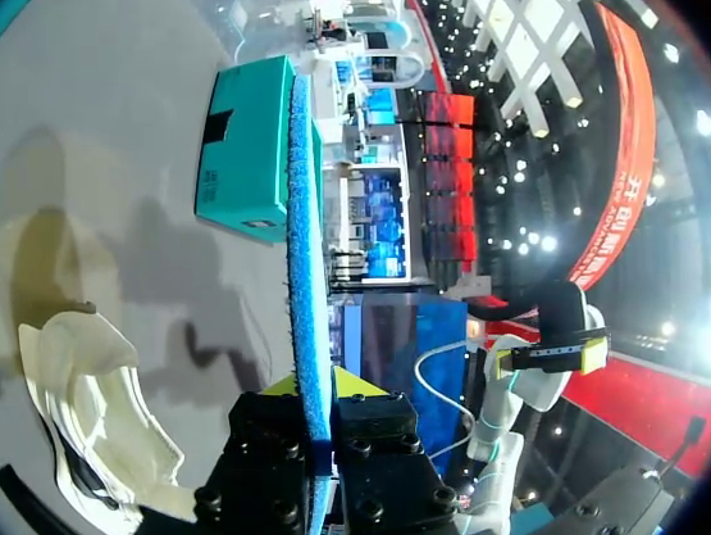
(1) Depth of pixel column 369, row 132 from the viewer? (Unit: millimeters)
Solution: 6614 millimeters
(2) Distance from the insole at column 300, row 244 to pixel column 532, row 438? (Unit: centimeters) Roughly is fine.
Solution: 675 centimeters
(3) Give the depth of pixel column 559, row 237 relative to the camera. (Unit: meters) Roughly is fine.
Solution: 4.20 meters
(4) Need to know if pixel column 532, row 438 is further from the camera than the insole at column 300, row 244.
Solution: Yes
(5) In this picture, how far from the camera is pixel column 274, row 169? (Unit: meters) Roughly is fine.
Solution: 0.36 meters
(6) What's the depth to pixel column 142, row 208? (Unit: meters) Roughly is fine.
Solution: 0.25 meters
